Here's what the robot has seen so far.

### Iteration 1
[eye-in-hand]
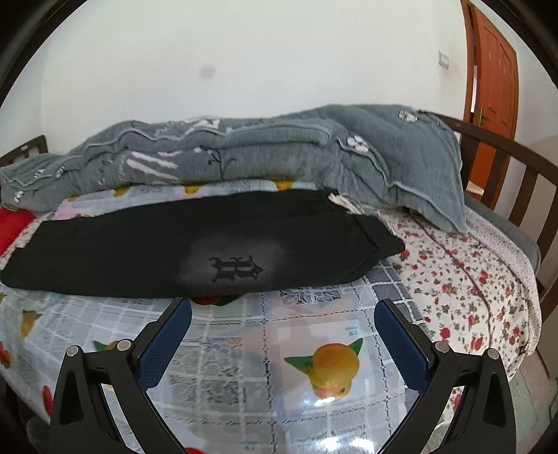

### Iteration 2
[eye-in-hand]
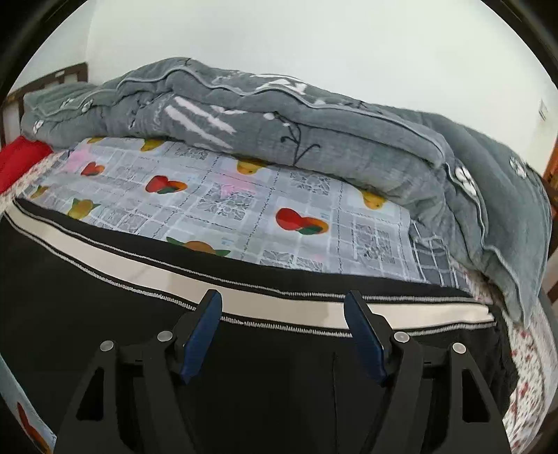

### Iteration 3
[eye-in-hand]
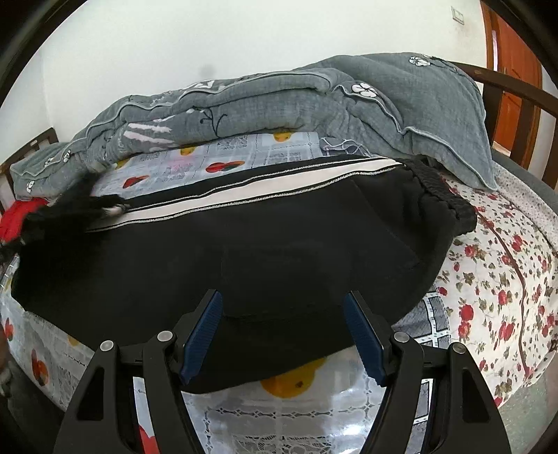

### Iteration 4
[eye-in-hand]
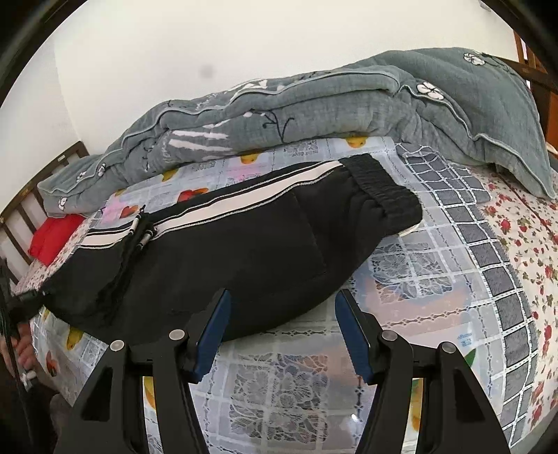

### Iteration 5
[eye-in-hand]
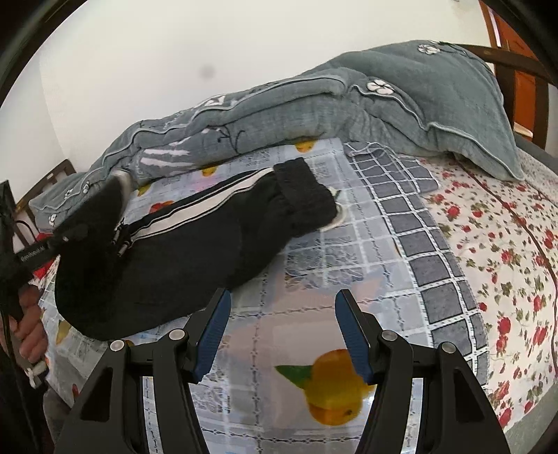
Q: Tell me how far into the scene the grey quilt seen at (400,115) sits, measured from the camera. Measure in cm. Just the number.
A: 35.1
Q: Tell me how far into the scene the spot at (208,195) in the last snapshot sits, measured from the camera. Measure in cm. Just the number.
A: 37.2
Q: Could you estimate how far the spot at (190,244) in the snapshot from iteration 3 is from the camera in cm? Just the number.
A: 22.8
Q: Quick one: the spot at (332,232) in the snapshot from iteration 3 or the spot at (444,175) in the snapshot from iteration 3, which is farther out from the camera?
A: spot at (444,175) in the snapshot from iteration 3
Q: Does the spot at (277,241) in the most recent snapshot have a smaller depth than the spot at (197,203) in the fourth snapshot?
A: Yes
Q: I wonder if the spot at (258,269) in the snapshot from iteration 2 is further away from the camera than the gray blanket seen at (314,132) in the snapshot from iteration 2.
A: No
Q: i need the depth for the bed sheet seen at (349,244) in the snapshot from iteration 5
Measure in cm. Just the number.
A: 23.4
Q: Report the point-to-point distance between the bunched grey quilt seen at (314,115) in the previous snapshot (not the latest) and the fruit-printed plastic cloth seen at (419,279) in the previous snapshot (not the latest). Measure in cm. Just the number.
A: 36.8
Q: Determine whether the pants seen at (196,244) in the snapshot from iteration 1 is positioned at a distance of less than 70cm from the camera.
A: Yes
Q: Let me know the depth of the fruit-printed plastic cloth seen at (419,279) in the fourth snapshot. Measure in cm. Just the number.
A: 17.6
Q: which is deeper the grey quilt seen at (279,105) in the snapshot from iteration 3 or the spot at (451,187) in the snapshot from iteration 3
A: grey quilt seen at (279,105) in the snapshot from iteration 3
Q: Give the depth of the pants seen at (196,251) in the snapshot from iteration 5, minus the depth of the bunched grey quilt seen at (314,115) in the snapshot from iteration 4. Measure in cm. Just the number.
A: -10.9
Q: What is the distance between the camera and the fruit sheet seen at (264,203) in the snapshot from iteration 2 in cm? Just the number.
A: 34.8
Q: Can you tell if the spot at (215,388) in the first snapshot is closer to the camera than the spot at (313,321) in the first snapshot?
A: Yes
